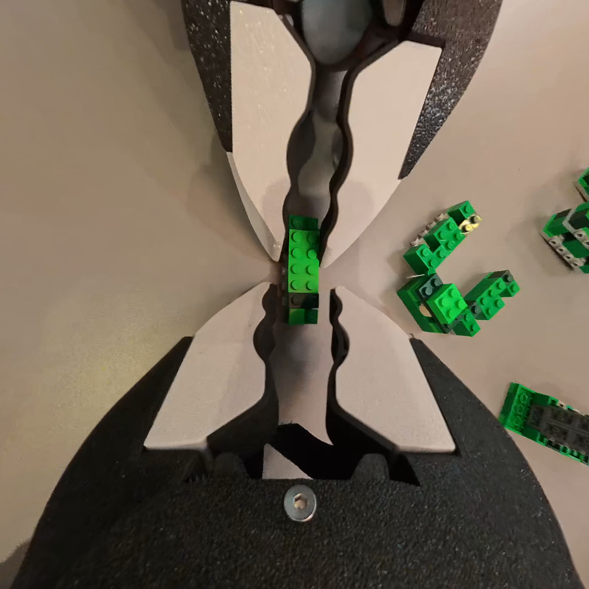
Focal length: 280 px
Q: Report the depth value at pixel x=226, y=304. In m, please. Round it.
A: Maybe 0.15 metres.
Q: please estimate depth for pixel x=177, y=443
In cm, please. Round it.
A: It's about 6 centimetres away.
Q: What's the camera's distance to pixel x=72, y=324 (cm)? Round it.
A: 13 centimetres from the camera.
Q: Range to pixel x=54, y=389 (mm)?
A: Around 128 millimetres.
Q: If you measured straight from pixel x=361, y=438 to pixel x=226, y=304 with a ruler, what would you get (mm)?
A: Straight line: 102 millimetres.
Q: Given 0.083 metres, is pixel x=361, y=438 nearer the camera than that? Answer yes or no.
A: yes
